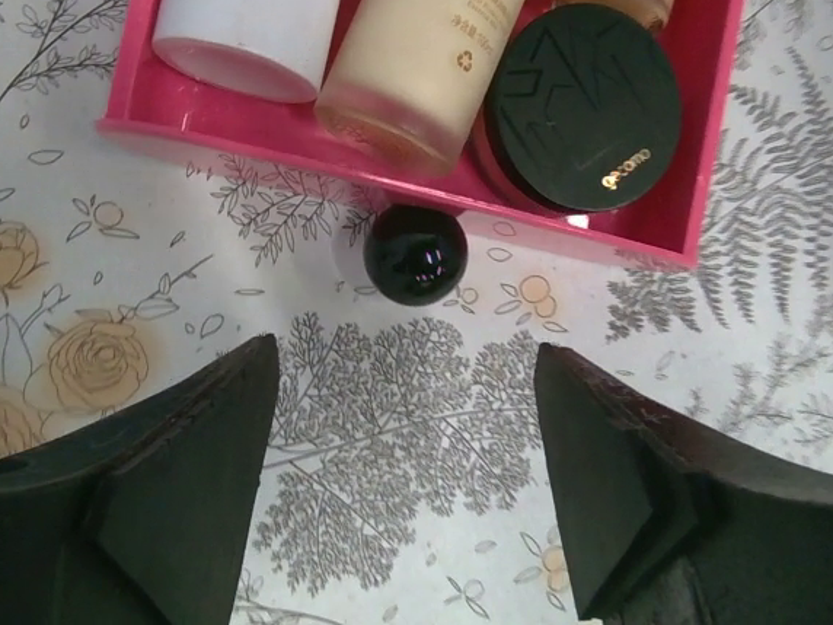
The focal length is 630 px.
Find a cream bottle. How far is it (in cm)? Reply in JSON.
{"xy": [425, 38], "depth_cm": 16.1}
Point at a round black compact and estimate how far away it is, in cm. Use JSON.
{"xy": [580, 121], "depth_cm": 18.6}
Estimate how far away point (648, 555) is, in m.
0.08
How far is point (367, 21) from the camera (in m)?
0.16
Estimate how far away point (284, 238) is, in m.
0.20
